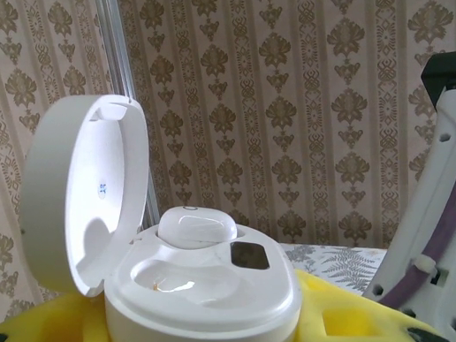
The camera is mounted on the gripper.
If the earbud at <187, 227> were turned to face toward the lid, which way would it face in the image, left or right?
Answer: left
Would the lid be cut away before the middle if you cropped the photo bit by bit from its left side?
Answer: yes
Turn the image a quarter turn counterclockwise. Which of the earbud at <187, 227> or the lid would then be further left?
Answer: the lid
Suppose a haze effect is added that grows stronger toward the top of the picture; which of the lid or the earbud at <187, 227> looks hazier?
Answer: the lid
